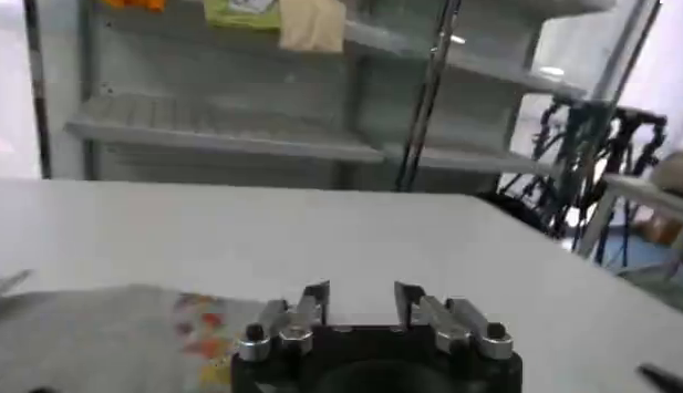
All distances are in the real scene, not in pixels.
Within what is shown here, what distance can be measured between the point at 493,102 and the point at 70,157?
1808 millimetres

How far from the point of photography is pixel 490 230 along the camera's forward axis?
0.592 m

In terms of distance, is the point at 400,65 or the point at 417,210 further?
the point at 400,65

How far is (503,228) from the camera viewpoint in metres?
0.615

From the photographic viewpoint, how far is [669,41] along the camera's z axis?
2757mm

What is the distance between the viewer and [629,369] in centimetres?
33.0

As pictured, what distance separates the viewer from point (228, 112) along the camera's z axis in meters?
1.294

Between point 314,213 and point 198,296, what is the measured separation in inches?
9.27

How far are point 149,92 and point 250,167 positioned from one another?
0.430 metres

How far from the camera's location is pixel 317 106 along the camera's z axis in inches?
58.67

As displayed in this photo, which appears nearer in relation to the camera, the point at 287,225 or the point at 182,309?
the point at 182,309

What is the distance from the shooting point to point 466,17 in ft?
5.359

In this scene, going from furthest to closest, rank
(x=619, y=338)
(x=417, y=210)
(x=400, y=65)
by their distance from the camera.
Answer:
(x=400, y=65) > (x=417, y=210) > (x=619, y=338)

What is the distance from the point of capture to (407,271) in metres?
0.412

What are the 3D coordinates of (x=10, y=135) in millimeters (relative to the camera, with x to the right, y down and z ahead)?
(-1199, -220, 1319)

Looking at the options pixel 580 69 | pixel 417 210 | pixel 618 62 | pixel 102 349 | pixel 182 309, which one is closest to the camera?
pixel 102 349

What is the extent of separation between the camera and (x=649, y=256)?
2.759 m

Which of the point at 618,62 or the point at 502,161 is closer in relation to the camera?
the point at 502,161

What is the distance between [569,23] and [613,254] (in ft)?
5.501

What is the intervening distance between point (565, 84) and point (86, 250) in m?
1.797

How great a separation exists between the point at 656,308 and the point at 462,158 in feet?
3.437

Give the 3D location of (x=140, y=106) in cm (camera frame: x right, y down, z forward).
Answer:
(-62.1, -27.6, 112.4)

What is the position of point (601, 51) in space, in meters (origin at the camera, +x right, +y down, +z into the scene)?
(1.531, -0.853, 2.144)
